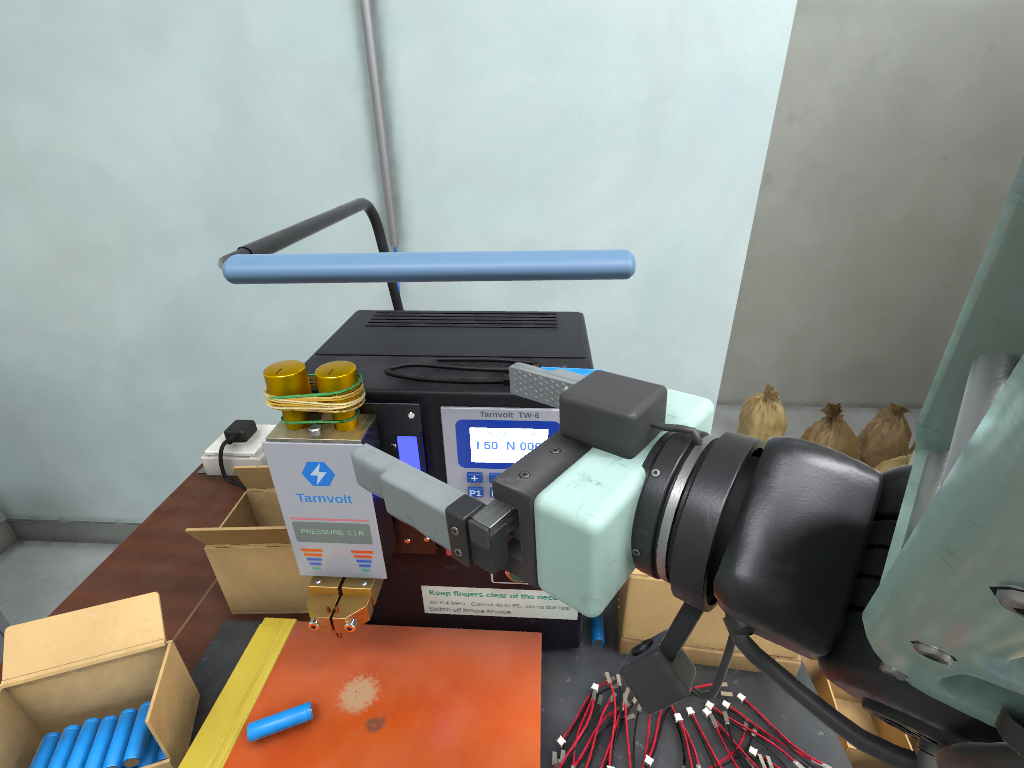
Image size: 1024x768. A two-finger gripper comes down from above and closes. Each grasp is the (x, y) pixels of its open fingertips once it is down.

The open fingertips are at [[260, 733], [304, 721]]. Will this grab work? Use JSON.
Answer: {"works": false, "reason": "too_narrow"}

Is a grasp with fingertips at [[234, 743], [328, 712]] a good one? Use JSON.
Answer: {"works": true}

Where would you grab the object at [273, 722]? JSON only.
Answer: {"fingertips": [[281, 746], [283, 705]]}

